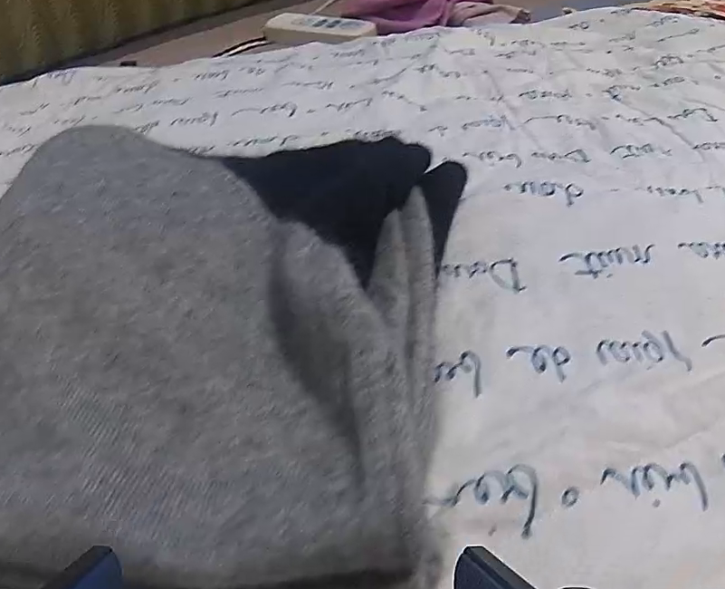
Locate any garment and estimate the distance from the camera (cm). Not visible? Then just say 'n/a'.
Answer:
(161, 372), 21.7 cm
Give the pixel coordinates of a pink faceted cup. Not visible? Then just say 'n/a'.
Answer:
n/a
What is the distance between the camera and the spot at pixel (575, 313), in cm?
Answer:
27.2 cm.
